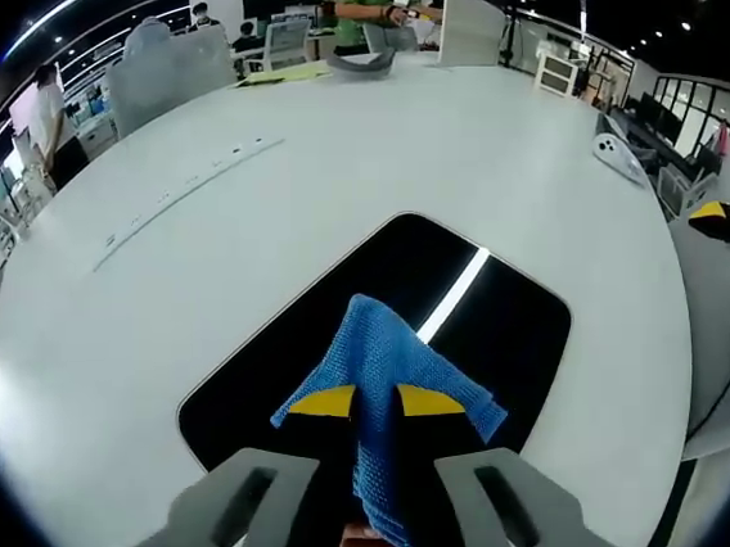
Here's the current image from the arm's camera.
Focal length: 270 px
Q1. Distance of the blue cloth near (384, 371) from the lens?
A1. About 11.8 cm.

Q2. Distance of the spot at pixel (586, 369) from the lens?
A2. About 13.5 cm.

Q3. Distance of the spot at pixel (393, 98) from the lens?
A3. About 43.9 cm.

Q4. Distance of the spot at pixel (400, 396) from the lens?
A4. About 10.3 cm.

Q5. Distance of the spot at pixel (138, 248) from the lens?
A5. About 20.5 cm.

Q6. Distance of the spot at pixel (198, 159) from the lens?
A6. About 30.5 cm.

